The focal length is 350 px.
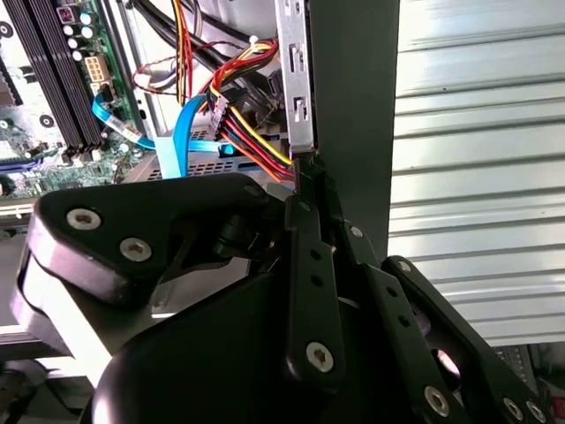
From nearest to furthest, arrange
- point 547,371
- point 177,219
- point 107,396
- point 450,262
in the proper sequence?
point 107,396 → point 177,219 → point 450,262 → point 547,371

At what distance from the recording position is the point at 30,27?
26.8cm

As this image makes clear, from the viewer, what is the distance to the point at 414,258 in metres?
0.422

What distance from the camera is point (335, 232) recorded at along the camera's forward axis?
0.123m

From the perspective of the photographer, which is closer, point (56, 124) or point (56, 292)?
point (56, 292)

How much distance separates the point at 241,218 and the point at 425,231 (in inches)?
13.41

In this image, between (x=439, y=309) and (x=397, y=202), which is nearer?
(x=439, y=309)

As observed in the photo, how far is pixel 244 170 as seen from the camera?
0.738 ft

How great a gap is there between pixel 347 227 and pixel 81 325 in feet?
0.281

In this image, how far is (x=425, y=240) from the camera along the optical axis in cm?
40.6

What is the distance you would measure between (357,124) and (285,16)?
55mm

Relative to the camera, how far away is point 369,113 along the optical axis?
156mm

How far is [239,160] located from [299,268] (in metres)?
0.164

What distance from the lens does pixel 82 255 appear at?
0.066 m

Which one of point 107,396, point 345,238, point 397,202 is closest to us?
point 107,396

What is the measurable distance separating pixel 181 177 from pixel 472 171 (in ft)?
1.136

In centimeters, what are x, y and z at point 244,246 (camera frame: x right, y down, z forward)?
(-1.2, 1.2, 11.6)

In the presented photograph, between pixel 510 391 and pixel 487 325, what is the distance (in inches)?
18.61

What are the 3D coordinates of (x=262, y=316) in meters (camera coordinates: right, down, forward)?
(-0.004, 0.024, 0.078)

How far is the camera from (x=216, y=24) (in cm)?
28.2

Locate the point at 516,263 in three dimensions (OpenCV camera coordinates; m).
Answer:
(0.287, 0.065, 0.424)

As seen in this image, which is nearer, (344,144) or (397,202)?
(344,144)

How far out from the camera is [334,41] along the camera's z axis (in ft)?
0.462
